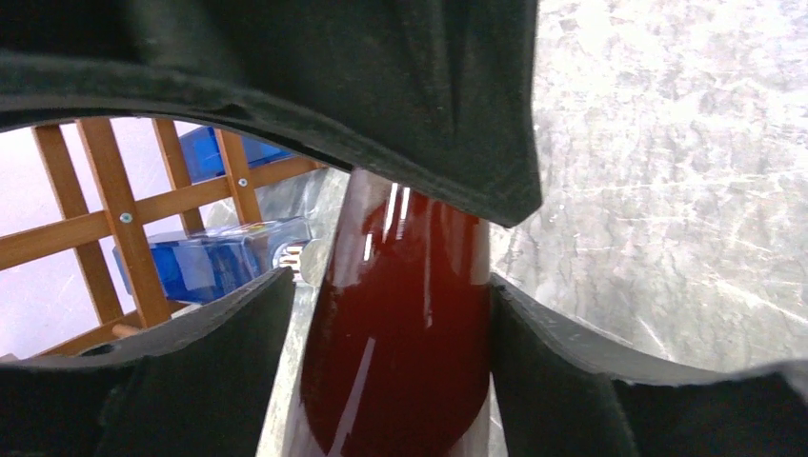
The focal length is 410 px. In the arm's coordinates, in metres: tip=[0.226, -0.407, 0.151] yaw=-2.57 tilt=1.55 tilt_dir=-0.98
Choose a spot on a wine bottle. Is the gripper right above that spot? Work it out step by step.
Wine bottle: pixel (400, 324)
Where the gripper would land: (526, 377)
Offset right in the picture ≈ 0.021 m (measured parallel to the ground, though from here the point appears left of the landing spot)
Offset up in the picture ≈ -0.030 m (measured parallel to the ground, though from here the point appears above the landing spot)
Picture right, in the arm's axes = (cos(yaw), sin(yaw)) = (cos(-2.57), sin(-2.57)) = (-0.841, -0.541)
Picture up, in the arm's axes = (-sin(yaw), cos(yaw)) = (0.541, -0.841)
Move = offset right × picture right + offset up × picture up = 0.021 × (-0.841, -0.541) + (-0.030) × (0.541, -0.841) = (-0.034, 0.014) m
New position = tip + move = (0.226, -0.407) + (-0.034, 0.014) = (0.192, -0.393) m
Length of the move = √((-0.034)² + 0.014²) = 0.037 m
Lined up (within 0.02 m)? 0.037 ≥ 0.02, so no
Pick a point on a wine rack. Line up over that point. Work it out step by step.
Wine rack: pixel (105, 205)
Where the gripper would land: (526, 377)
Offset right in the picture ≈ -0.234 m
Offset up in the picture ≈ 0.119 m
Picture right, in the arm's axes = (cos(yaw), sin(yaw)) = (cos(-2.57), sin(-2.57)) = (-0.841, -0.541)
Picture up, in the arm's axes = (-sin(yaw), cos(yaw)) = (0.541, -0.841)
Move = offset right × picture right + offset up × picture up = -0.234 × (-0.841, -0.541) + 0.119 × (0.541, -0.841) = (0.261, 0.027) m
New position = tip + move = (0.226, -0.407) + (0.261, 0.027) = (0.487, -0.380) m
Length of the move = √(0.261² + 0.027²) = 0.262 m
Already lined up (within 0.02 m)? 0.262 ≥ 0.02, so no
